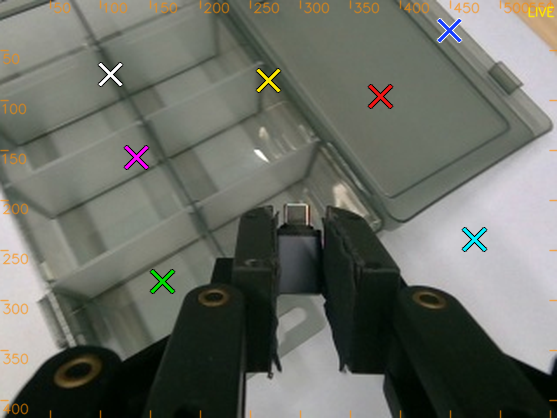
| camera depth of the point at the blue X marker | 9.9 inches |
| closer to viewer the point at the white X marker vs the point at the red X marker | the point at the white X marker |
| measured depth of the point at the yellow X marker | 7.5 inches |
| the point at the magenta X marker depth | 7.3 inches |
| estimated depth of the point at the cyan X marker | 8.3 inches |
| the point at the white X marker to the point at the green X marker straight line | 4.4 inches |
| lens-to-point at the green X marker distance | 7.2 inches |
